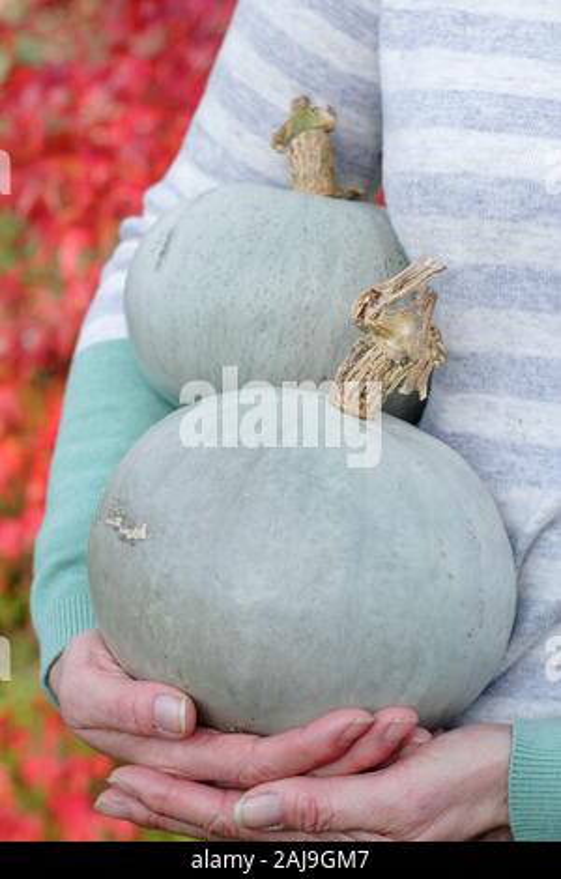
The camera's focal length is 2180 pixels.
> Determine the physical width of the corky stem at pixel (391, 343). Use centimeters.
4.4
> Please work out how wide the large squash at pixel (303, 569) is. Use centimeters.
18.6
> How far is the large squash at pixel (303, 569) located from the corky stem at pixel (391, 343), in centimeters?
12.0
